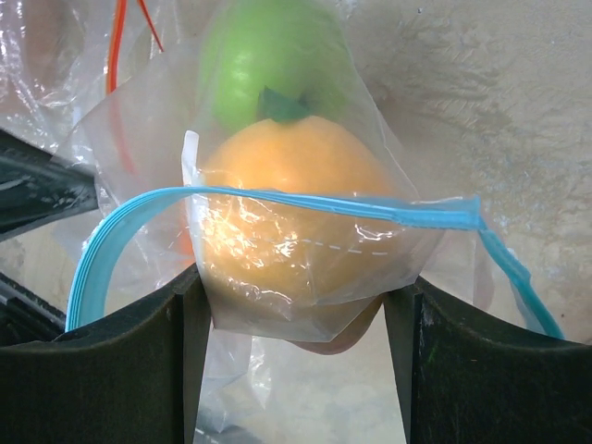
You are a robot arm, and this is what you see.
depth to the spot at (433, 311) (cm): 9.0
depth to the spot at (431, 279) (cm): 27.2
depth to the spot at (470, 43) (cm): 22.9
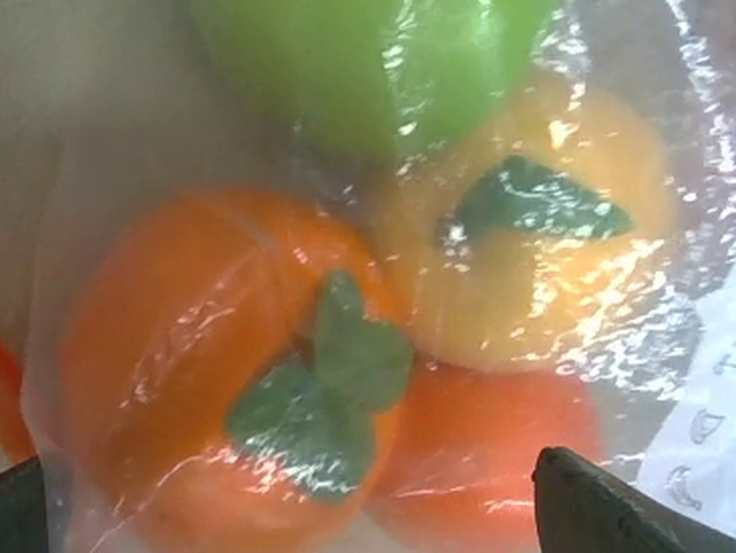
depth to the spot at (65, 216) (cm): 17.7
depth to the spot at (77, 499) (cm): 14.7
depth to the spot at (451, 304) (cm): 18.1
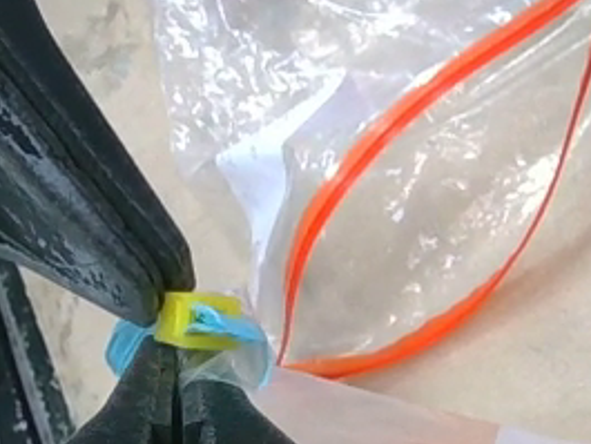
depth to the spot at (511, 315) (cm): 35.9
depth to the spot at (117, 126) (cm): 57.1
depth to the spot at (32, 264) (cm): 14.0
